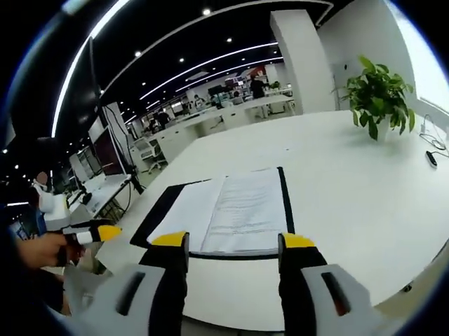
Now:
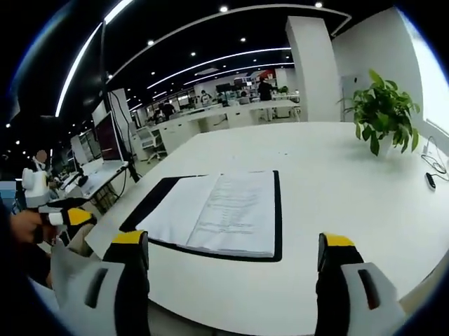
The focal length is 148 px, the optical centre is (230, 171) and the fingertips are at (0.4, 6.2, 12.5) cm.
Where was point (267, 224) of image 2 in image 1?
[279, 221]
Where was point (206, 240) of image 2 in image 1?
[220, 243]
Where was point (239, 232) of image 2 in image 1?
[252, 231]
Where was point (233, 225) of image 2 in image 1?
[246, 225]
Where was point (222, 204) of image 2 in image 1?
[232, 205]
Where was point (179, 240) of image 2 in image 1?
[193, 247]
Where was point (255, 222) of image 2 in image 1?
[267, 220]
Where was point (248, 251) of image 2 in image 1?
[263, 249]
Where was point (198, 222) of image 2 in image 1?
[209, 226]
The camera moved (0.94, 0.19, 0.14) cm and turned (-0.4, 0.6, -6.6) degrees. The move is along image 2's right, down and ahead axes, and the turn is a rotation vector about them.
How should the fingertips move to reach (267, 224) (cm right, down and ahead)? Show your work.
Match in image 1: (279, 221)
Lens distortion: small
Corrected for the turn = (279, 221) rotated by (0.4, -0.6, 6.6) degrees = (271, 225)
Parallax in x = 271 - 267 = 4 px, too small to triangulate
Estimated depth ≈ 29.1 cm
Right of the camera ≈ 7.9 cm
Down from the camera ≈ 11.2 cm
From the fingertips = (right, down, depth) - fingertips = (7.9, 11.2, 29.1) - (0.4, 6.2, 12.5) = (7.5, 5.0, 16.6) cm
Is that point where the fingertips would close? no
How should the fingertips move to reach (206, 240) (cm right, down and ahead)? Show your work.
Match in image 1: (220, 243)
Lens distortion: small
Corrected for the turn = (220, 243) rotated by (0.4, -0.6, 6.6) degrees = (210, 240)
Parallax in x = 210 - 206 = 4 px, too small to triangulate
Estimated depth ≈ 28.7 cm
Right of the camera ≈ -5.0 cm
Down from the camera ≈ 14.5 cm
From the fingertips = (right, down, depth) - fingertips = (-5.0, 14.5, 28.7) - (0.4, 6.2, 12.5) = (-5.4, 8.3, 16.2) cm
Is that point where the fingertips would close? no
